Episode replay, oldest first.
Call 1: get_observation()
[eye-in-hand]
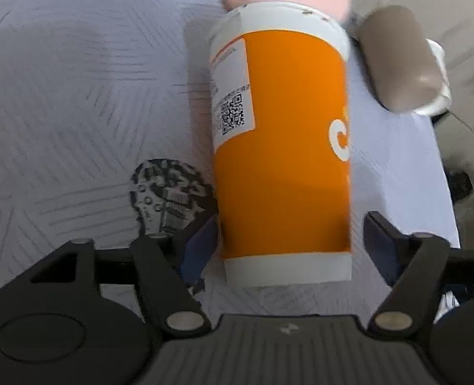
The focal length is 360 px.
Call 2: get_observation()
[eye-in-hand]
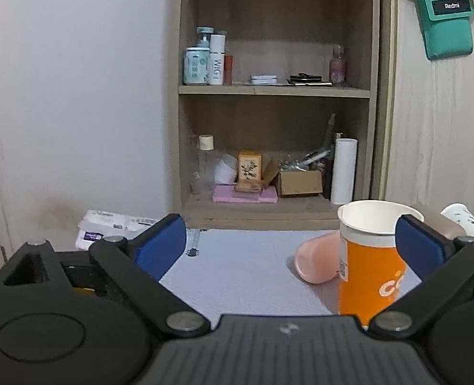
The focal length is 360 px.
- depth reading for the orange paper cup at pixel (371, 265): 0.324 m.
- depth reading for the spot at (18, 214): 1.324 m.
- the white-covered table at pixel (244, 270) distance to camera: 0.497 m.
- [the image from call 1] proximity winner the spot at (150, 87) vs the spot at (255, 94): The spot at (255, 94).
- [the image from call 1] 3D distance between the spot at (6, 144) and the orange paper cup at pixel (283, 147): 0.123 m.
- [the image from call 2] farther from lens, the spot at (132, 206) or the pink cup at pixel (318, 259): The spot at (132, 206).
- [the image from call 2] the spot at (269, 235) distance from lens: 0.597 m.
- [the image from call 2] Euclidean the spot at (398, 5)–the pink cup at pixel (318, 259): 0.598 m.
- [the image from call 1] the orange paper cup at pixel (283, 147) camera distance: 0.138 m.
